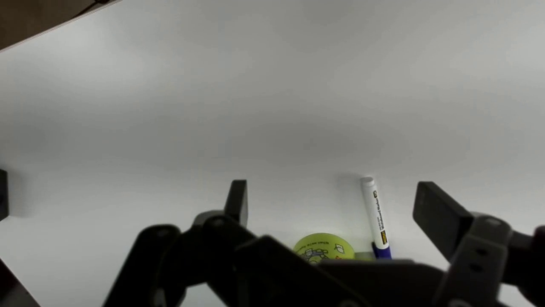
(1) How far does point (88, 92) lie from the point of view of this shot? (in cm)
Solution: ~35.5 cm
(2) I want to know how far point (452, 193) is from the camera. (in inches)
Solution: ~14.2 in
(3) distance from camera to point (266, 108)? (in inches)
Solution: ~13.4 in
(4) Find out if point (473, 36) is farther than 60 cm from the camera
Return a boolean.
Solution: false
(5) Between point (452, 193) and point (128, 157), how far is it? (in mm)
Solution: ~389 mm
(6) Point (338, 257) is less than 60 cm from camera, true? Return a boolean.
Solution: true
